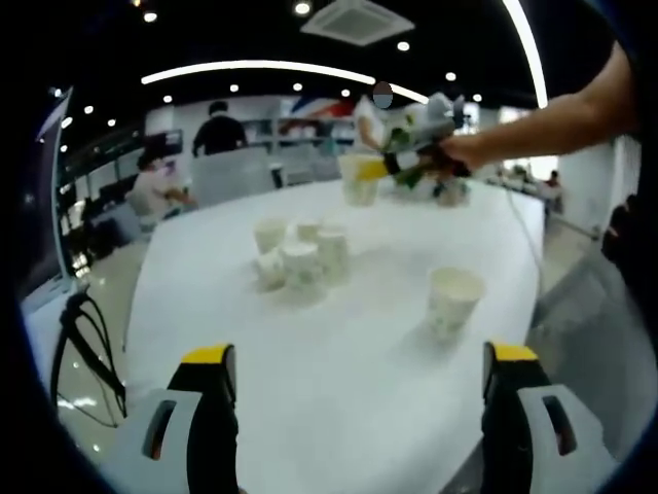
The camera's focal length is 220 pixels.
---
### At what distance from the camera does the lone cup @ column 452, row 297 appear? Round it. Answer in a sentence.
It's about 22 centimeters away.

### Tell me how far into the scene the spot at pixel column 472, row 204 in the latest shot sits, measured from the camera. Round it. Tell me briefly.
93 centimeters, roughly.

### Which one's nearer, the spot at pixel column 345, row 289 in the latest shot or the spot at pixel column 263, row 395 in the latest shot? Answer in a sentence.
The spot at pixel column 263, row 395 in the latest shot is closest.

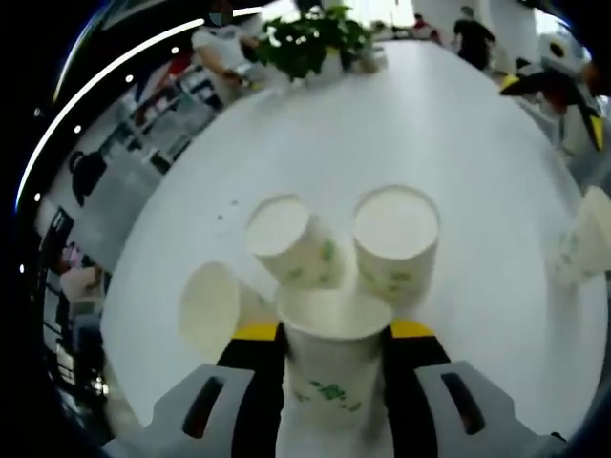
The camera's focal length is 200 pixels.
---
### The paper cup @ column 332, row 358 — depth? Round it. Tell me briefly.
About 8 centimeters from the camera.

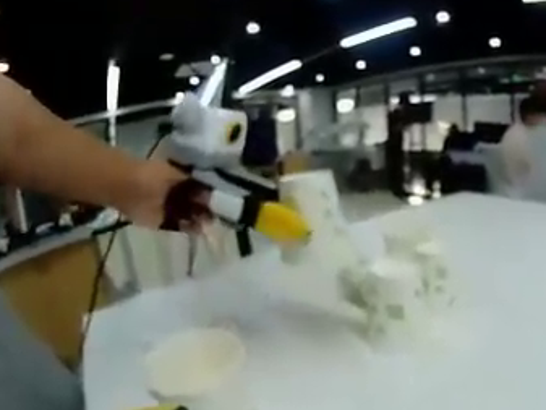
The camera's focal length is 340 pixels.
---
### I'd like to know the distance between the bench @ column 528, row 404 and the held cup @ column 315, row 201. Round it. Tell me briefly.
Looks like 26 centimeters.

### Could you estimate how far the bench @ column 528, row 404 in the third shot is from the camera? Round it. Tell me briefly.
18 centimeters or so.

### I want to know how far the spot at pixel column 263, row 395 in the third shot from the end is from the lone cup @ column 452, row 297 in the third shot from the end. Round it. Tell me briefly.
Around 24 centimeters, point to point.

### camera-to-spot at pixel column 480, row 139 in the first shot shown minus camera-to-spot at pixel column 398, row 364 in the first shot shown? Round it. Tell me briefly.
Roughly 4 centimeters.

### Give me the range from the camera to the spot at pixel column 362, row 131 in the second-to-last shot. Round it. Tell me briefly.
31 centimeters or so.

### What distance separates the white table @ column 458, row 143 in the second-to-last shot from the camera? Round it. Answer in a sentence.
The camera is 24 centimeters from the white table @ column 458, row 143 in the second-to-last shot.

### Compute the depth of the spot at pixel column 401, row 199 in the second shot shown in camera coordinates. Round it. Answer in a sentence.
It's roughly 12 centimeters from the lens.

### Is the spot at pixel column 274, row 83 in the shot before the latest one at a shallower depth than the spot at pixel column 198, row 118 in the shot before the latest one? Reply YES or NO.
YES

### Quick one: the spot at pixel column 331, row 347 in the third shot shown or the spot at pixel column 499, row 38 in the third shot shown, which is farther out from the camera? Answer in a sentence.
The spot at pixel column 499, row 38 in the third shot shown is the more distant one.

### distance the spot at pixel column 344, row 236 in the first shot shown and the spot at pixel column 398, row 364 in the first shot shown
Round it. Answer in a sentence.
That's roughly 21 centimeters.

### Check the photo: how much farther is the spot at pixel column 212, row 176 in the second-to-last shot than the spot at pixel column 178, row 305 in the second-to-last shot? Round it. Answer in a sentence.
The spot at pixel column 212, row 176 in the second-to-last shot sits 17 centimeters further back.

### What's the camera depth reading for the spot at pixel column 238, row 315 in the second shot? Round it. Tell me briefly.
Depth: 11 centimeters.

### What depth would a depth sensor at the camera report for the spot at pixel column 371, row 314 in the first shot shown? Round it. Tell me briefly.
Somewhere near 31 centimeters.

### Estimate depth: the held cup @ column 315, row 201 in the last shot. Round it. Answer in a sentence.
I'd say 32 centimeters.

